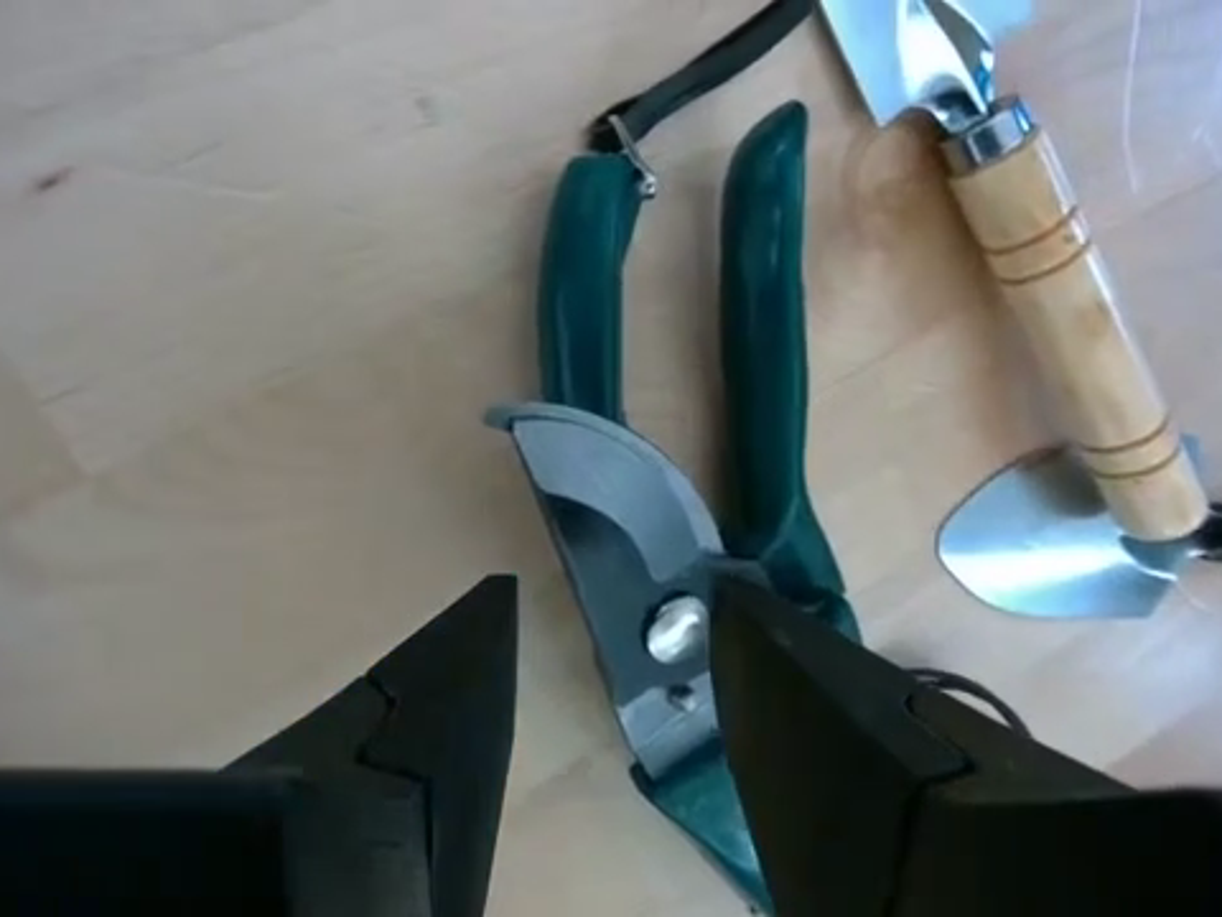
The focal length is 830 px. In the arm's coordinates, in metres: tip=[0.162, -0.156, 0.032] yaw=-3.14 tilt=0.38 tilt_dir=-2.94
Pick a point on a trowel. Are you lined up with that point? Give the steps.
Trowel: at (1098, 383)
Going straight down, the gripper lands at: (499, 507)
Error right in the image ~ 0.130 m
Error up in the image ~ 0.018 m
Image right, in the arm's axes = (cos(yaw), sin(yaw)) = (cos(-3.14), sin(-3.14)) = (-1.000, -0.002)
Image up, in the arm's axes = (-sin(yaw), cos(yaw)) = (0.002, -1.000)
Move = error right * image right + error up * image up = 0.130 * (-1.000, -0.002) + 0.018 * (0.002, -1.000) = (-0.130, -0.018) m
Target = tip + move = (0.162, -0.156) + (-0.130, -0.018) = (0.032, -0.174) m
Distance to move = sqrt((-0.130)**2 + (-0.018)**2) = 0.131 m
Lined up (within 0.02 m)? 0.131 >= 0.02, so no
